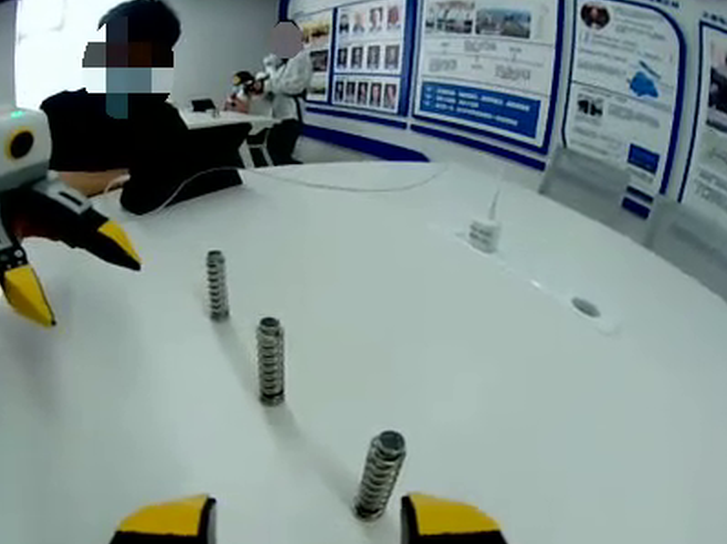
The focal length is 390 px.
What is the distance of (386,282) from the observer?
1.274 ft

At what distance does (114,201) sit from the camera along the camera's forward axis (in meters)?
0.56

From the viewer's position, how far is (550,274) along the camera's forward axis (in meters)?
0.48

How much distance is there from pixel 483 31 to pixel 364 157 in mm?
1662

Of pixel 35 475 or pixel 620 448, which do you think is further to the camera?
pixel 620 448

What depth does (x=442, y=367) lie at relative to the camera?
0.28 m

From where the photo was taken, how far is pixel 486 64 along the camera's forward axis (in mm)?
2185

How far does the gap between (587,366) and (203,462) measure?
0.32 meters

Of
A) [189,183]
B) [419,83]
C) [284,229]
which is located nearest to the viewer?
[284,229]

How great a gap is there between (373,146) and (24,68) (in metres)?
3.88

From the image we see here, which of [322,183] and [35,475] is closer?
[35,475]

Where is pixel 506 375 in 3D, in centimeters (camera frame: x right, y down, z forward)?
(11.4, 7.7, 27.9)

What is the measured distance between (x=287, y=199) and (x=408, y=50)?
2.68 meters

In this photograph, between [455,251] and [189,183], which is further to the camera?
[189,183]

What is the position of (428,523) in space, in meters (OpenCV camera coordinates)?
(0.018, 0.060, 0.079)

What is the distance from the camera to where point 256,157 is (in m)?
2.23

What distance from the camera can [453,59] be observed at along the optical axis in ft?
7.79

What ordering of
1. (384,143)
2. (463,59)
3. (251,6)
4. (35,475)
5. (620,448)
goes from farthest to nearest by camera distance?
(251,6) > (384,143) > (463,59) > (620,448) > (35,475)

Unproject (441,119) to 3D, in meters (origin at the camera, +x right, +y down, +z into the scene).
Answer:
(0.586, -1.114, 2.622)

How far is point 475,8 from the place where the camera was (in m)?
2.08

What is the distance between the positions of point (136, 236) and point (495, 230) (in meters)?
0.47

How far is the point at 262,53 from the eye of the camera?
4.18 metres

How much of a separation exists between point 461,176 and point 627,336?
72.3 centimetres
